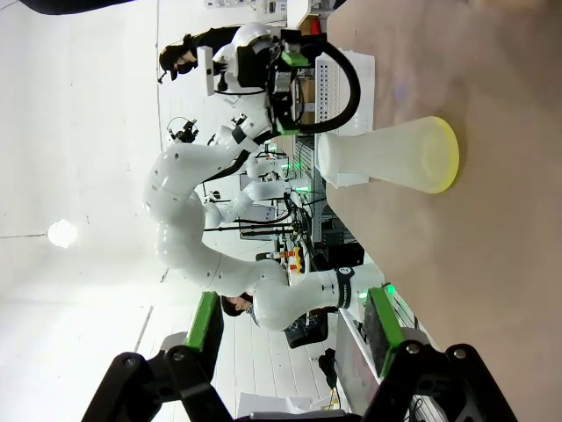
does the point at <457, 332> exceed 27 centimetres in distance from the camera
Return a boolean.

True

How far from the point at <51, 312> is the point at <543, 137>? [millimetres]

Approx. 4614 millimetres.

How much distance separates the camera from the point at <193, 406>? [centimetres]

Approx. 7.8 centimetres.

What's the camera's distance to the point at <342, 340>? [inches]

Approx. 47.3 inches.

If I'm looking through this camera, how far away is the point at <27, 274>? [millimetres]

Approx. 3775 millimetres.

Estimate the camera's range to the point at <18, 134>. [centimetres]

Approx. 337.5 centimetres.

